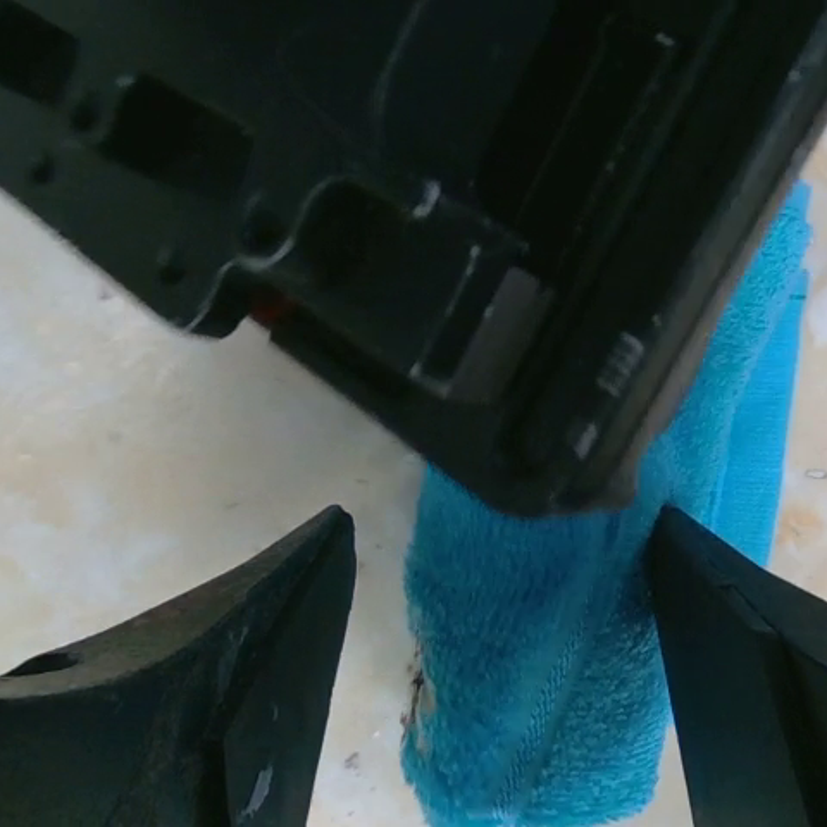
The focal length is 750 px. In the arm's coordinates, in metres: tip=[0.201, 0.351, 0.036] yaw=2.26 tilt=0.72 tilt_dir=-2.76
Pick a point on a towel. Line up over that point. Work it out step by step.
Towel: at (541, 707)
Where the gripper would land: (481, 490)
Gap right in the image ≈ 0.002 m
Gap up in the image ≈ -0.029 m
Image right, in the arm's axes = (cos(yaw), sin(yaw)) = (cos(2.26), sin(2.26)) = (-0.636, 0.772)
Image up, in the arm's axes = (-sin(yaw), cos(yaw)) = (-0.772, -0.636)
Move = gap right * image right + gap up * image up = 0.002 * (-0.636, 0.772) + (-0.029) * (-0.772, -0.636) = (0.021, 0.020) m
Target = tip + move = (0.201, 0.351) + (0.021, 0.020) = (0.222, 0.371) m
Length of the move = sqrt(0.021^2 + 0.020^2) = 0.029 m
Lined up already (within 0.02 m)? 0.029 >= 0.02, so no
